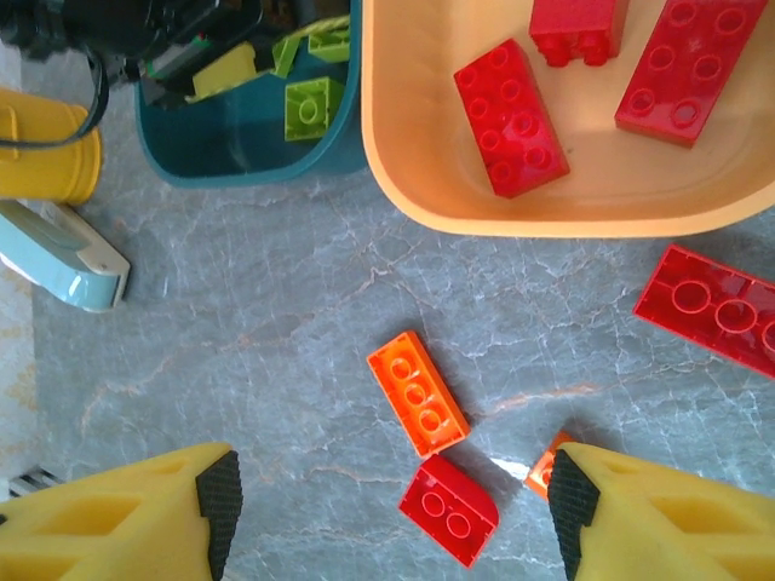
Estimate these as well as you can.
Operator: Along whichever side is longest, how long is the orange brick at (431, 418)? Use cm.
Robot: About 6.3 centimetres
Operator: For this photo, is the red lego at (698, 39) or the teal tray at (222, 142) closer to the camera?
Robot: The red lego
